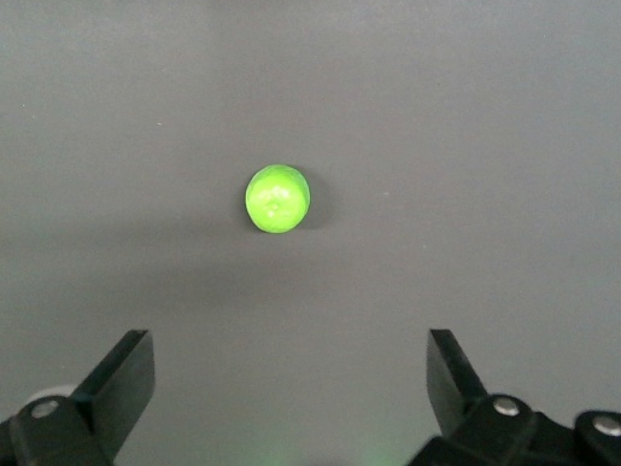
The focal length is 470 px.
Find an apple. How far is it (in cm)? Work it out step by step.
Position in the image: (277, 197)
Opposite edges: (277, 164), (277, 233)
Span in pixels = 233 - 164 = 69 px
Real span ≈ 8.0 cm
Depth = focal length × real span / span in pixels = 470 × 8.0 / 69 = 54.5 cm
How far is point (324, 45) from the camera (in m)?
0.546
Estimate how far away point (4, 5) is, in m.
0.534
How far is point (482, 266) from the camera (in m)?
0.609
